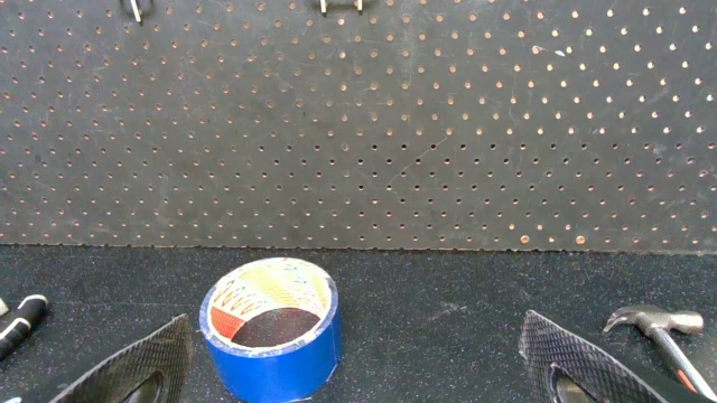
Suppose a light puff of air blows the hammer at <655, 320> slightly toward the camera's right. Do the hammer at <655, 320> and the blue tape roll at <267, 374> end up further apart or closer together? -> Further apart
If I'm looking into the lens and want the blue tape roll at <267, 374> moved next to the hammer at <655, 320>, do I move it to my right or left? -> Left
